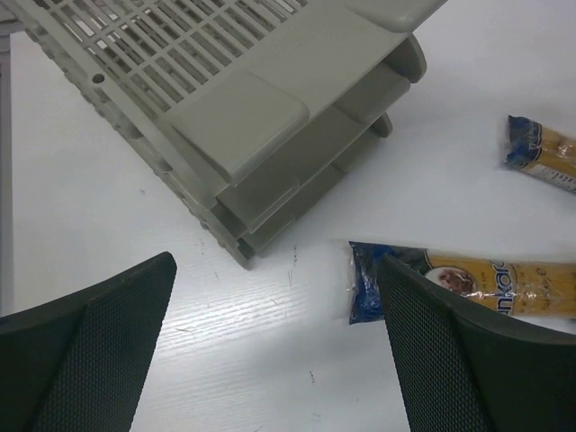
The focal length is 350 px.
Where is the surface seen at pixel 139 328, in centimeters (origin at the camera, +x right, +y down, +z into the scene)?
(-4.8, 3.6, 11.4)

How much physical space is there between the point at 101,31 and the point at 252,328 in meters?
0.296

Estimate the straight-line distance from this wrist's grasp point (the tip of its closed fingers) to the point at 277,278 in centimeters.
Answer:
25.0

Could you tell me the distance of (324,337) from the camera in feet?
1.237

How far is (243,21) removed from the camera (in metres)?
0.239

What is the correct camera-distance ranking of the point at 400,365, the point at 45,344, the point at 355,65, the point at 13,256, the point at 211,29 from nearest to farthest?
the point at 45,344
the point at 400,365
the point at 355,65
the point at 211,29
the point at 13,256

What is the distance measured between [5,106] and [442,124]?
57.2 cm

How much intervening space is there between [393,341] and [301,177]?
0.639ft

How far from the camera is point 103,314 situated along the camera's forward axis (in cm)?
9.2

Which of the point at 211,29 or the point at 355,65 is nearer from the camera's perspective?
the point at 355,65

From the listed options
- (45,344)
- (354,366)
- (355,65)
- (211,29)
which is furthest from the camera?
(354,366)

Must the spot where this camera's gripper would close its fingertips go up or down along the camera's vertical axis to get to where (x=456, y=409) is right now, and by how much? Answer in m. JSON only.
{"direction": "down", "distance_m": 0.025}

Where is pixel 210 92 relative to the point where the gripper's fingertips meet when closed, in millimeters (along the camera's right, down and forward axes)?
(-42, -94, 66)

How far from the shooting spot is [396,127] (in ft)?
1.480

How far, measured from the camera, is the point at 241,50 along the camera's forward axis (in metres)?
0.228

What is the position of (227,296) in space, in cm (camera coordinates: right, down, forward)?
(-6.7, 8.5, 38.9)

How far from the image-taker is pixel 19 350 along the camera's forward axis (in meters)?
0.064

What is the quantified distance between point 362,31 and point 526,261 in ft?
1.097

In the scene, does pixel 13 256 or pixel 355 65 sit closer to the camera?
pixel 355 65

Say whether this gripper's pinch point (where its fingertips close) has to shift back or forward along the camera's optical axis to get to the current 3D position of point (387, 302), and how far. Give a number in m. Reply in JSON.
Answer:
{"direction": "back", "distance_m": 0.018}

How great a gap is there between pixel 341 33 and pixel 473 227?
0.293 metres

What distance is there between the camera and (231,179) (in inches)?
7.39

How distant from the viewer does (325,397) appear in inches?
14.17

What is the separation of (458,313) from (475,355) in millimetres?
16

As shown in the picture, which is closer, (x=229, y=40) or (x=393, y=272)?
(x=393, y=272)

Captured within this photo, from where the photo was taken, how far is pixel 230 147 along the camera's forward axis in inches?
7.53

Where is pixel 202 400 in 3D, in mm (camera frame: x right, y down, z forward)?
(-87, 184, 358)
